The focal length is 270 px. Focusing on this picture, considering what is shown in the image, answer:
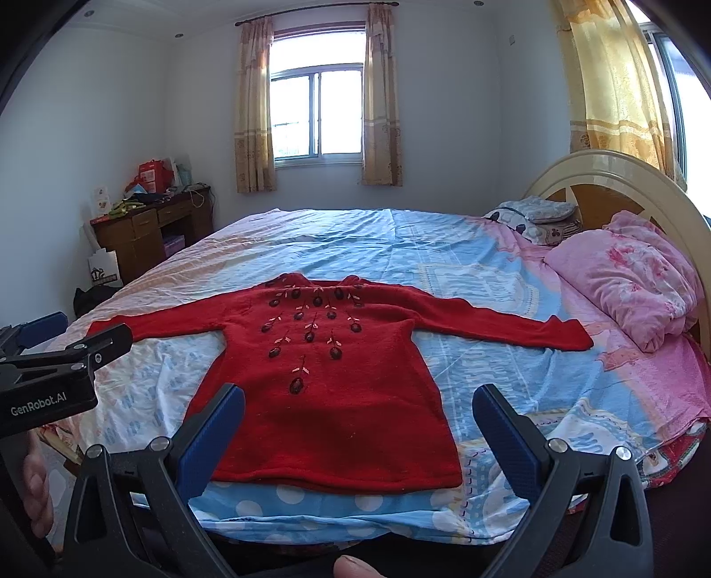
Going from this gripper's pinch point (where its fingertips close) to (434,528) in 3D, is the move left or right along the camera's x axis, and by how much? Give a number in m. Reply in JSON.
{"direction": "right", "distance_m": 0.065}

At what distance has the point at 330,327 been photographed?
47.2cm

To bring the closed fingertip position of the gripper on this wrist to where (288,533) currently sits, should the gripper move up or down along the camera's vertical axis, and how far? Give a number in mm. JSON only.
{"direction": "down", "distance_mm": 172}

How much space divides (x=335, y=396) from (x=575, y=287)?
0.757 metres

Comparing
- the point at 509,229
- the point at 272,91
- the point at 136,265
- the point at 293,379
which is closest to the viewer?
the point at 293,379

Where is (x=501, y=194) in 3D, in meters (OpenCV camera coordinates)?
(1.254, -0.965, 2.005)

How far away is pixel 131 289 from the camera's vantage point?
0.598 m

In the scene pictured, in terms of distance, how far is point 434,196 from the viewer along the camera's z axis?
215.1 centimetres

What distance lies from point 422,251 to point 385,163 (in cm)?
149.8

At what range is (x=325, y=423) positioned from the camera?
301mm

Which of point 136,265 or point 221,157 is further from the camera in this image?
point 221,157

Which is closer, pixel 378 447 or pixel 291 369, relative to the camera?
pixel 378 447

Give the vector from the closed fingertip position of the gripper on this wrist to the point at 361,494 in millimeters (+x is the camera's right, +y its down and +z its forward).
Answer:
(4, 161, 106)

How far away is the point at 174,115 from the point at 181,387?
121.71 inches

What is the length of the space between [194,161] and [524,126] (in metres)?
2.973

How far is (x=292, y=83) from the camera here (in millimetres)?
1844

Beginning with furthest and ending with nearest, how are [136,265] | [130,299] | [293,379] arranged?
[136,265]
[130,299]
[293,379]

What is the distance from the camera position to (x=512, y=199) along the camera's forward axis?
5.902 feet

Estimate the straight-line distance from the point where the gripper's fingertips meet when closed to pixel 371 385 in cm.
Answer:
23.1

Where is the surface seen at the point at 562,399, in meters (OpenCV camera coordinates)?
(0.304, 0.140, 0.302)

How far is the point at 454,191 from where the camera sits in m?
2.110

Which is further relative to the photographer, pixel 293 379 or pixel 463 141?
pixel 463 141

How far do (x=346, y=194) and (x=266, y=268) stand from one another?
1.754 meters

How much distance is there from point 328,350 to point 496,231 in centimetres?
110.0

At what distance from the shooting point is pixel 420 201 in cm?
218.9

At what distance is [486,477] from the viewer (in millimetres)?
235

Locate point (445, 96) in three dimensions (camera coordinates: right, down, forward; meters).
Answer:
(0.749, -1.787, 1.734)
